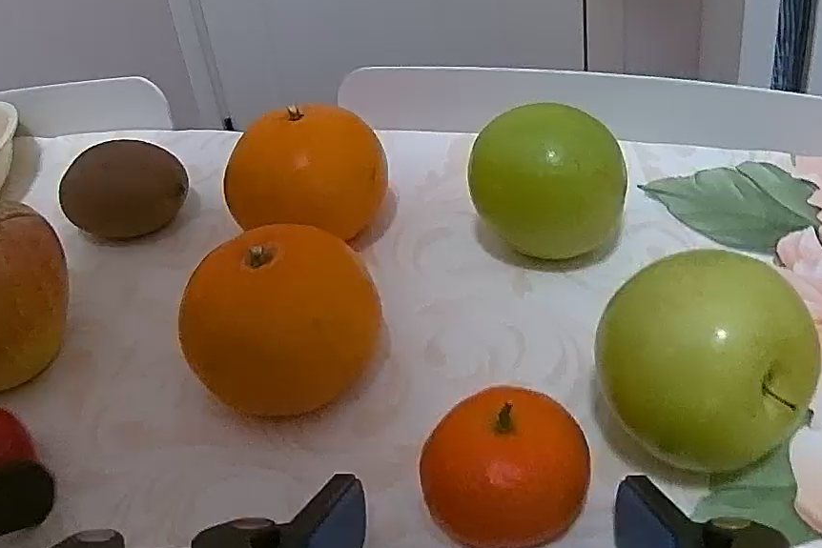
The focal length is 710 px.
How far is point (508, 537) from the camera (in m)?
0.152
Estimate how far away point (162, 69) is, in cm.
124.3
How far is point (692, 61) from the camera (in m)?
1.067
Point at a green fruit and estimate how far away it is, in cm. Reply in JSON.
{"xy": [547, 168], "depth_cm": 21.3}
